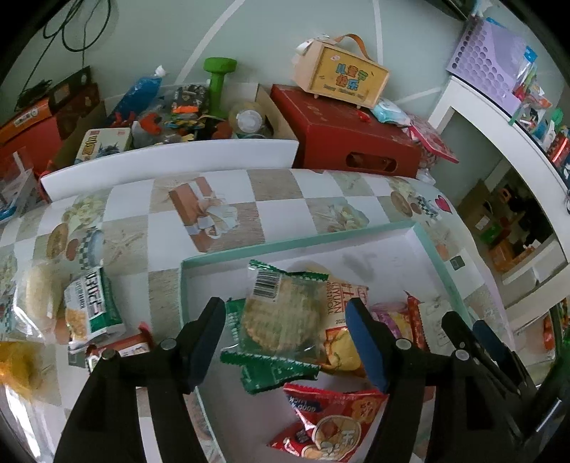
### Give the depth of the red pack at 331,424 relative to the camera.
10.0 centimetres.

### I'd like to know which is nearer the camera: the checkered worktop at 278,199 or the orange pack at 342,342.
The orange pack.

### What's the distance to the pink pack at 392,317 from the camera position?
16.5 centimetres.

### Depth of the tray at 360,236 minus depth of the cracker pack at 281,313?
9.7 centimetres.

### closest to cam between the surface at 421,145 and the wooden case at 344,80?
The wooden case at 344,80.

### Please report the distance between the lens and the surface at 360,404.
11.1 centimetres.

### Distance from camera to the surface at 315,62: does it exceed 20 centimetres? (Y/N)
Y.

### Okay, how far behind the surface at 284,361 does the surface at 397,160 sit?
29.2 centimetres.

